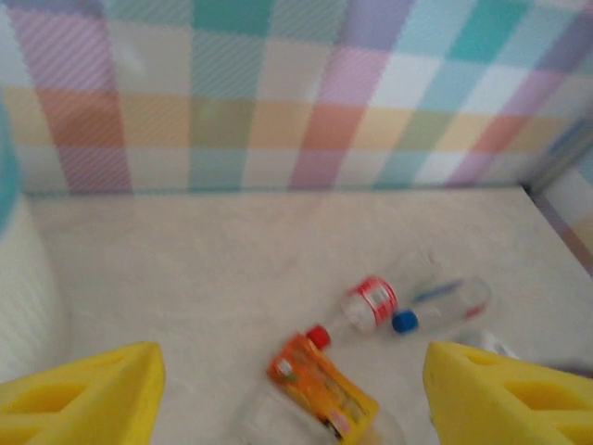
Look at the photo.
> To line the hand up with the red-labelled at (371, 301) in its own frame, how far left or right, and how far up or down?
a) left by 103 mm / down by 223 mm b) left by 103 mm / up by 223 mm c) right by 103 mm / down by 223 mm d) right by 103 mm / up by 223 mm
c
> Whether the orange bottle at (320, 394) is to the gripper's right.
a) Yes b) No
a
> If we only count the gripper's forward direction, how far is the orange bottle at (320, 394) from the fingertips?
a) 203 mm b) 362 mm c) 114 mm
a
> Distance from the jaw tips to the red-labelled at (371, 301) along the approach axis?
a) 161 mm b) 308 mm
b
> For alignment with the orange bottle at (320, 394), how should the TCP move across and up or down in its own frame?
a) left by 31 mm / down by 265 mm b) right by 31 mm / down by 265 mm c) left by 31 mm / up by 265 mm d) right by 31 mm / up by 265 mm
b
